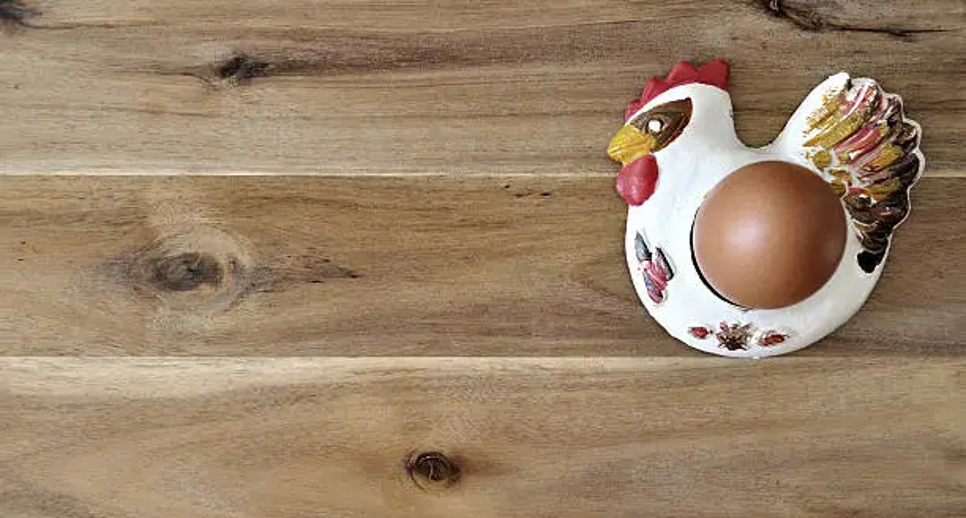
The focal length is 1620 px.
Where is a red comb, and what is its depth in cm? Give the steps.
Pixel: (682, 78)
Edge pixels: (627, 106), (726, 65)
Size in the image = √((726 - 627)² + (106 - 65)²) = 107 px
Actual size ≈ 3.4 cm
Distance from the camera = focal length × actual size / size in the image = 1620 × 3.4 / 107 = 51.5 cm
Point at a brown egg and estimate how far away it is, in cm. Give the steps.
Pixel: (769, 236)
Edge pixels: (701, 274), (837, 198)
Size in the image = √((837 - 701)² + (274 - 198)²) = 156 px
Actual size ≈ 4.3 cm
Distance from the camera = focal length × actual size / size in the image = 1620 × 4.3 / 156 = 44.7 cm
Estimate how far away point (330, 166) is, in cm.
51.5
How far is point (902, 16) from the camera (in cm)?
52.0
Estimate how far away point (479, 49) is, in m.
0.52
